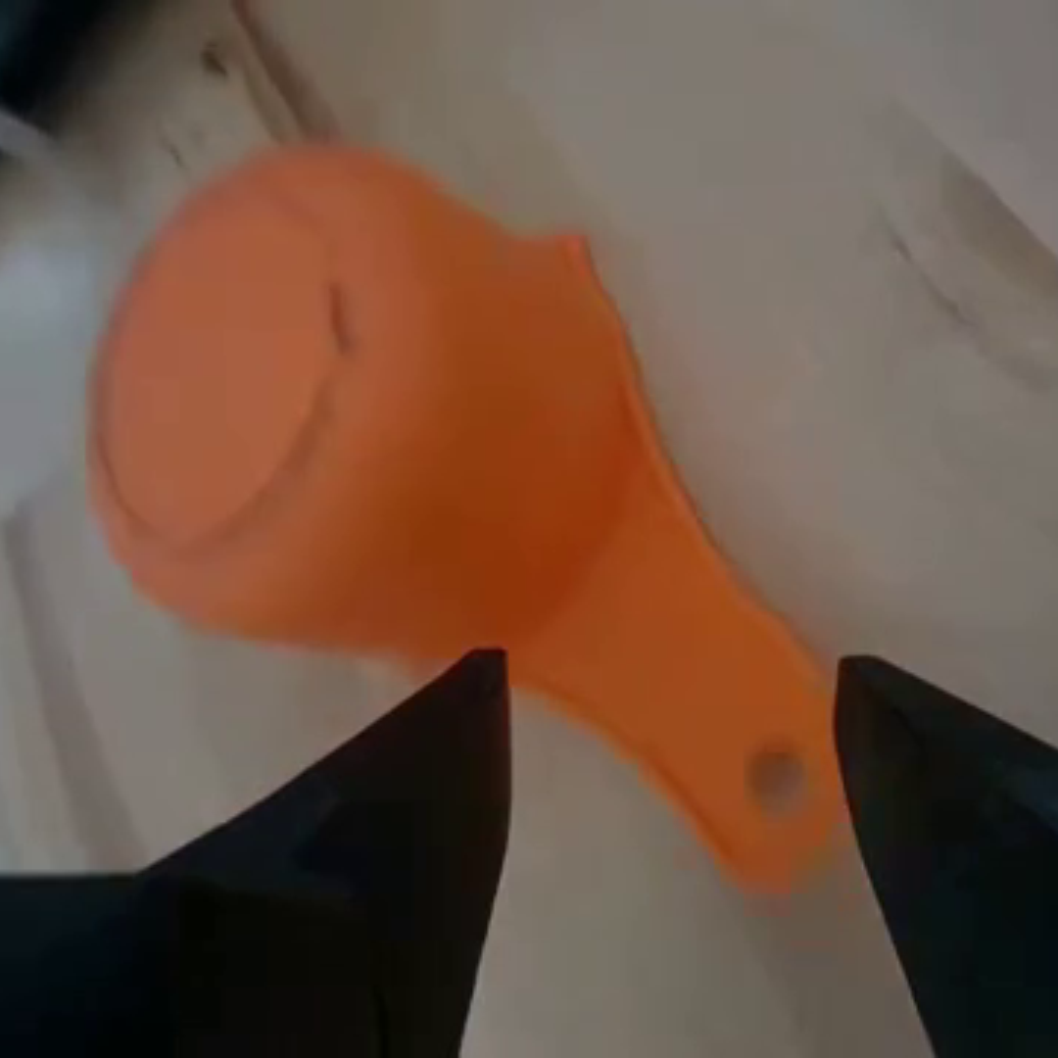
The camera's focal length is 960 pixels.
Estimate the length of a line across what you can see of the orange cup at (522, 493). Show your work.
Actual size: about 10.7 cm
Edges: (117, 303), (766, 608)
Size in pixels = sqrt((766 - 117)^2 + (608 - 303)^2) = 717 px
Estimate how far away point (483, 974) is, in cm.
15.4
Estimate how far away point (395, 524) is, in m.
0.12
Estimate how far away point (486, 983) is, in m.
0.15
